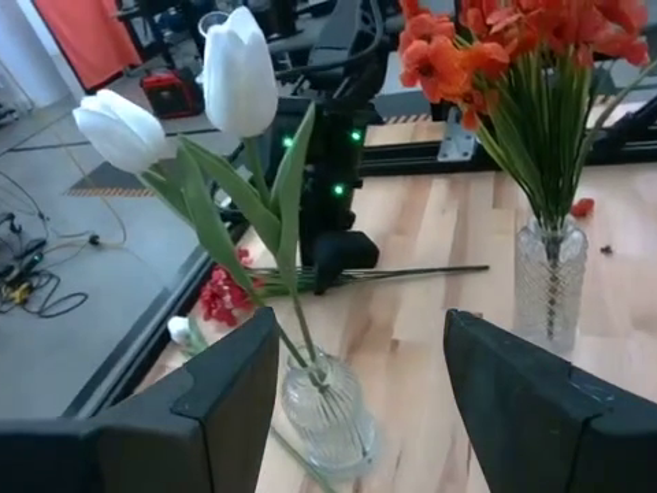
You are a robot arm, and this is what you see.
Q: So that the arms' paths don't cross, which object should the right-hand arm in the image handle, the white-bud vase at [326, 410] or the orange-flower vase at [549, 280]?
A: the orange-flower vase
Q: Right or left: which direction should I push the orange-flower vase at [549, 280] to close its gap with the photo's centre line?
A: left
